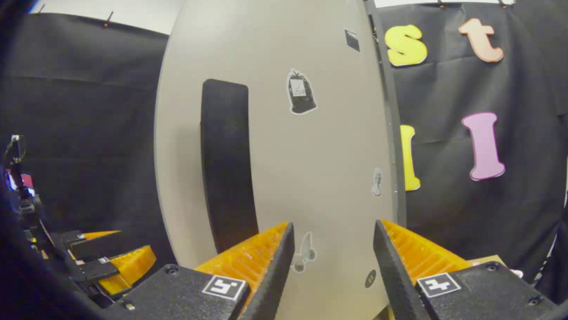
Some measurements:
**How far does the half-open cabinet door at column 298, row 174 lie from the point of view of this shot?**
0.223 metres

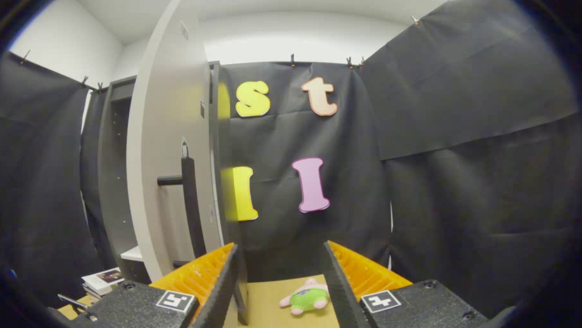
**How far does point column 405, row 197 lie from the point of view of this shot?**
0.908 metres

